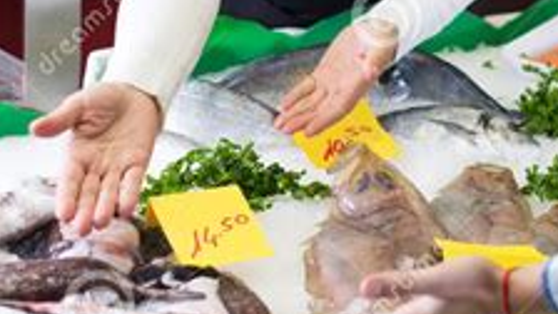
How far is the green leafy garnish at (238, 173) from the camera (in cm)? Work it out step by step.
Opposite edges: (148, 179), (328, 189)
Real size ~ 17.3 cm
Size in pixels = sqrt((328 - 148)**2 + (189 - 179)**2) = 180 px
Focal length ~ 1850 px
Depth = focal length * real size / size in pixels = 1850 * 17.3 / 180 = 177.8 cm
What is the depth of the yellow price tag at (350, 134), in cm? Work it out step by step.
Opposite edges: (310, 163), (383, 127)
Real size ~ 8.3 cm
Size in pixels = sqrt((383 - 310)**2 + (163 - 127)**2) = 81 px
Depth = focal length * real size / size in pixels = 1850 * 8.3 / 81 = 189.6 cm
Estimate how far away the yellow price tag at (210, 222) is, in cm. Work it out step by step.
Opposite edges: (151, 198), (271, 253)
Real size ~ 11.9 cm
Size in pixels = sqrt((271 - 151)**2 + (253 - 198)**2) = 132 px
Depth = focal length * real size / size in pixels = 1850 * 11.9 / 132 = 166.8 cm
